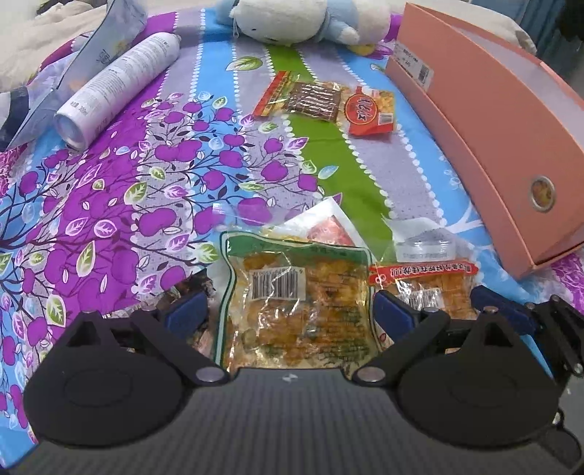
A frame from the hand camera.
Find the depth of pixel column 178, row 308. A rough figure will do. Reply in plain English.

The depth of pixel column 178, row 308 is 10 cm.

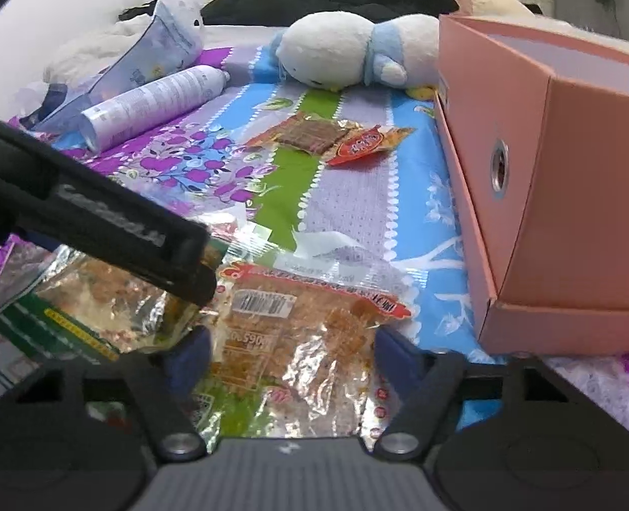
Find the depth of pixel column 324, row 191. A rough figure will do. Reply in plain English.

The depth of pixel column 324, row 191 is 26 cm.

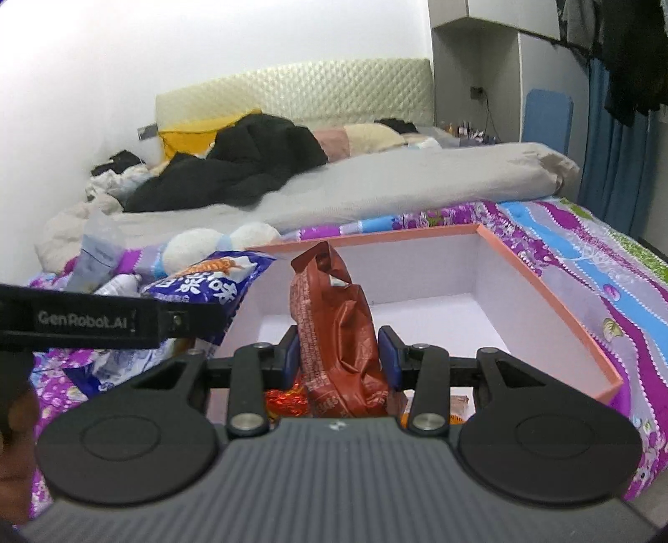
Find the depth of pixel column 446, row 49. A rough figure will do. Reply in plain English.

The depth of pixel column 446, row 49 is 163 cm.

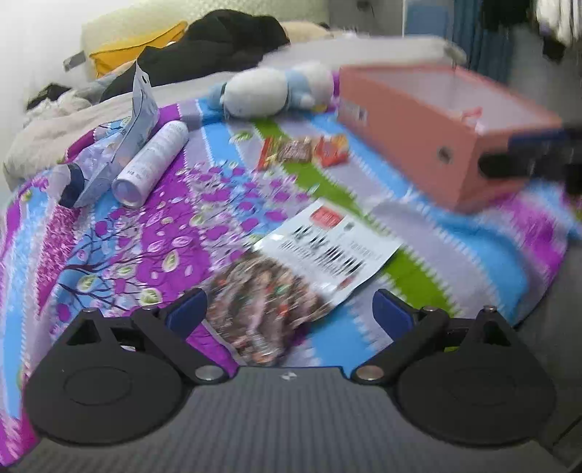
Find the depth of pixel column 190, row 134. A rough figure will do. Reply in plain English.

The depth of pixel column 190, row 134 is 50 cm.

